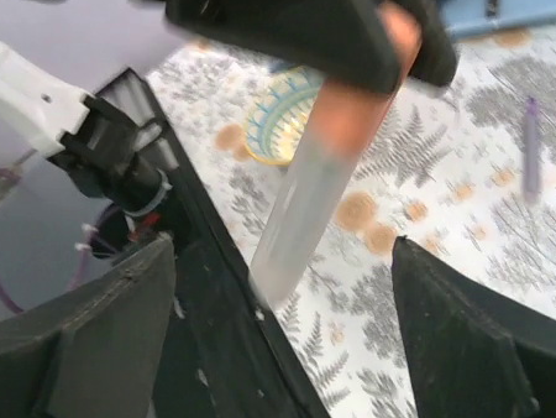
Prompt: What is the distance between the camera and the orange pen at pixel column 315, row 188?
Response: About 153 millimetres

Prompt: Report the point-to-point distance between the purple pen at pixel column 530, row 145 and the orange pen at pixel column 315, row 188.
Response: About 319 millimetres

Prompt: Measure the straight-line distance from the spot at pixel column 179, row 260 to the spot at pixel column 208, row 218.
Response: About 55 millimetres

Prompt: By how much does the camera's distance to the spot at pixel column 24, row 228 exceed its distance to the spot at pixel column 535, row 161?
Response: About 322 millimetres

